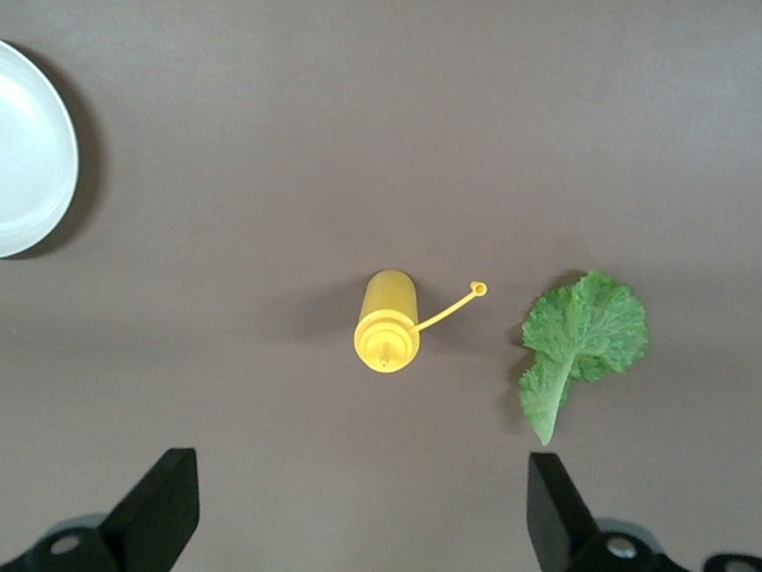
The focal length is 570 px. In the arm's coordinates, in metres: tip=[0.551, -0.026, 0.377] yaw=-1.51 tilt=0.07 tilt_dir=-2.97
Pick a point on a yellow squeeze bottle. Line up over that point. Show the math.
Yellow squeeze bottle: pixel (386, 323)
Where the gripper would land: (386, 249)
Offset right in the picture: about 0.001 m
Offset up in the picture: about -0.029 m
Picture right, in the arm's axes = (cos(yaw), sin(yaw)) = (cos(-1.51), sin(-1.51)) = (0.061, -0.998)
Picture up, in the arm's axes = (-sin(yaw), cos(yaw)) = (0.998, 0.061)
Move = offset right * picture right + offset up * picture up = 0.001 * (0.061, -0.998) + (-0.029) * (0.998, 0.061) = (-0.029, -0.003) m
New position = tip + move = (0.551, -0.026) + (-0.029, -0.003) = (0.522, -0.029) m
Distance to move = sqrt((-0.029)^2 + (-0.003)^2) = 0.029 m
Lined up already (within 0.02 m)? 0.029 >= 0.02, so no
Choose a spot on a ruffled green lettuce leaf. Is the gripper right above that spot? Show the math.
Ruffled green lettuce leaf: pixel (584, 334)
Where the gripper would land: (386, 249)
Offset right in the picture: about 0.187 m
Offset up in the picture: about -0.082 m
Picture right, in the arm's axes = (cos(yaw), sin(yaw)) = (cos(-1.51), sin(-1.51)) = (0.061, -0.998)
Picture up, in the arm's axes = (-sin(yaw), cos(yaw)) = (0.998, 0.061)
Move = offset right * picture right + offset up * picture up = 0.187 * (0.061, -0.998) + (-0.082) * (0.998, 0.061) = (-0.070, -0.192) m
New position = tip + move = (0.551, -0.026) + (-0.070, -0.192) = (0.481, -0.218) m
Distance to move = sqrt((-0.070)^2 + (-0.192)^2) = 0.204 m
Lined up (within 0.02 m)? 0.204 >= 0.02, so no
